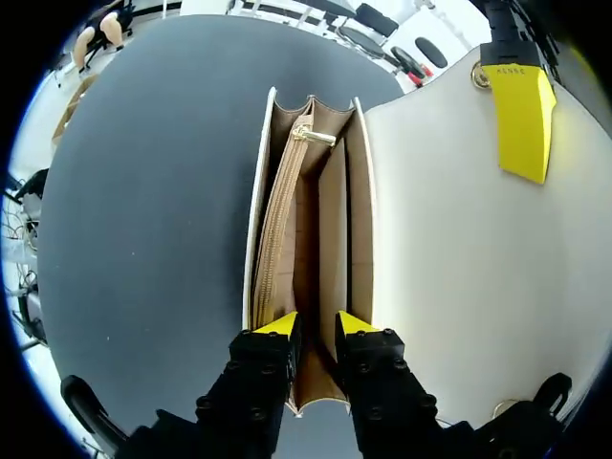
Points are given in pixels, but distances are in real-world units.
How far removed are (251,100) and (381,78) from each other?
38.3cm

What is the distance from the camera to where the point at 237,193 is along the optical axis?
195mm

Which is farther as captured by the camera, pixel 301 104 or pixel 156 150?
pixel 301 104

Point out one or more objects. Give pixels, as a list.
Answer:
- tan zipped pocket [282,230]

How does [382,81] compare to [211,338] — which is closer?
[211,338]

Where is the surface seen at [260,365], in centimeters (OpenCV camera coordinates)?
(-2.2, 5.0, 6.6)

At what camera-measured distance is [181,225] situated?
163mm

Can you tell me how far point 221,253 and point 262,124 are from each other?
0.163 metres

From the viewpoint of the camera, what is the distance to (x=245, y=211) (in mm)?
196

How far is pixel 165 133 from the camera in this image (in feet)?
0.522

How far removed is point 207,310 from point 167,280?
48 millimetres

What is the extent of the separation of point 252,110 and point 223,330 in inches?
10.17

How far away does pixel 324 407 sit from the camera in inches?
7.84

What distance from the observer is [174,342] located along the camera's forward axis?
14.0cm

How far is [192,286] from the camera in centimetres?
16.1

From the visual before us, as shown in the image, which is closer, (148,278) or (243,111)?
(148,278)

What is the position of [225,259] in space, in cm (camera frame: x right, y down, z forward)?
(-8.9, 2.1, 18.0)

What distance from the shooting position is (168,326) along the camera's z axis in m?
0.141
